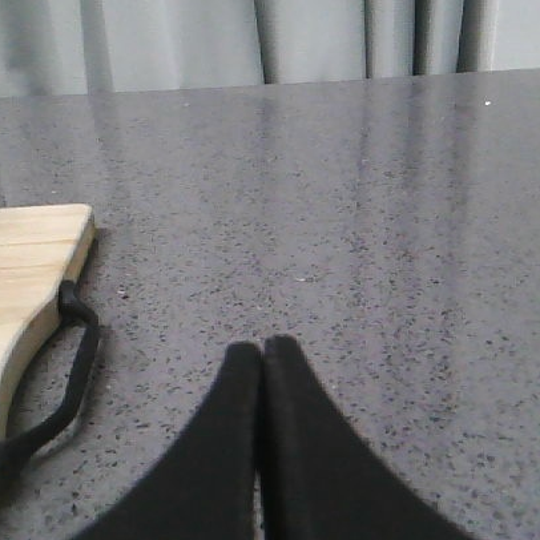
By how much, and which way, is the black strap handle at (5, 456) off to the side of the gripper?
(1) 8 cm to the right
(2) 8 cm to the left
2
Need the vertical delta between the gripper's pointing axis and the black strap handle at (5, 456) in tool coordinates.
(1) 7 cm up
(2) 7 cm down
2
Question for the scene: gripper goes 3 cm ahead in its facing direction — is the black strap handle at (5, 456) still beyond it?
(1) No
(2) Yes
2
